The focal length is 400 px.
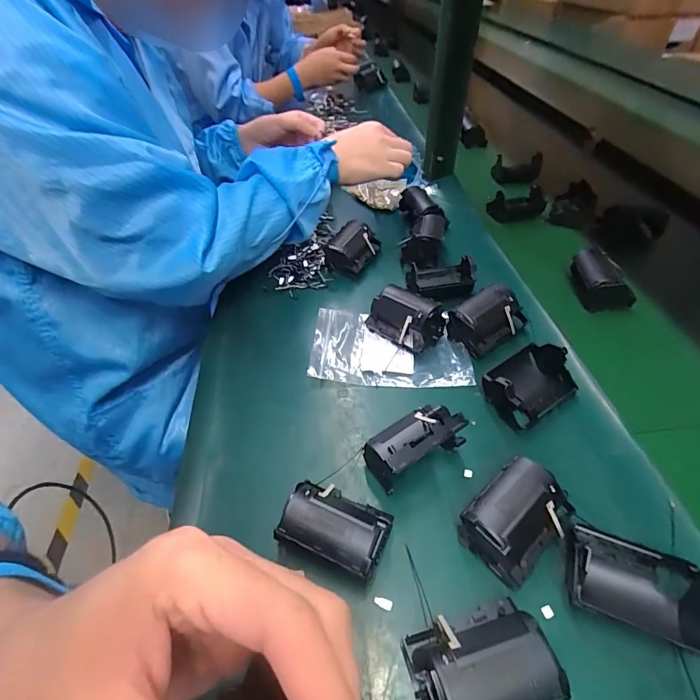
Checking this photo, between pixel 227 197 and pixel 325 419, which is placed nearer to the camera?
pixel 325 419

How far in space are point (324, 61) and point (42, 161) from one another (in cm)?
82.9

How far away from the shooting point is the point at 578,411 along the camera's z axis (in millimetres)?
334

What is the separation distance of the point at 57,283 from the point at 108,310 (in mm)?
53

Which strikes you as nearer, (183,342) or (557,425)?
(557,425)

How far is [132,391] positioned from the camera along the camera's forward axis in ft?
1.65

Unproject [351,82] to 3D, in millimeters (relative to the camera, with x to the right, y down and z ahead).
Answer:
(4, -670, 1007)

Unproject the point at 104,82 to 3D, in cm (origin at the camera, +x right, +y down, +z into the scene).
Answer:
(-20.7, -22.5, 33.7)

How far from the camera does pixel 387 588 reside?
10.21 inches

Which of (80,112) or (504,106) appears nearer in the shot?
(80,112)

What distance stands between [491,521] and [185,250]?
35.0 cm

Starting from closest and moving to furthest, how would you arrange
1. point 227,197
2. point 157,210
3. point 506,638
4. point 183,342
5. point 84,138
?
point 506,638, point 84,138, point 157,210, point 227,197, point 183,342

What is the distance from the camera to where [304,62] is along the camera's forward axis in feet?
3.10

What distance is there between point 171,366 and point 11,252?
0.21 m

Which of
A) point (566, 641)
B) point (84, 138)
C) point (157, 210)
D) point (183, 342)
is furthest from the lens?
point (183, 342)

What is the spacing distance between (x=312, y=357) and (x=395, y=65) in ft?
3.73

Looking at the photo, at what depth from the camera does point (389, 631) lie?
24.6 centimetres

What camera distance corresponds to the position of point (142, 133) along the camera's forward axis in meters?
0.36

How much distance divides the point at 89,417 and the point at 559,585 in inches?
20.11

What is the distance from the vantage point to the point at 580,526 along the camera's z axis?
0.27 metres

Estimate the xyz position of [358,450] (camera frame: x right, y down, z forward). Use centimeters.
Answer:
(0.7, 8.3, 33.1)

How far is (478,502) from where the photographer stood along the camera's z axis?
0.26 metres

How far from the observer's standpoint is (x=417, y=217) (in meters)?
0.53
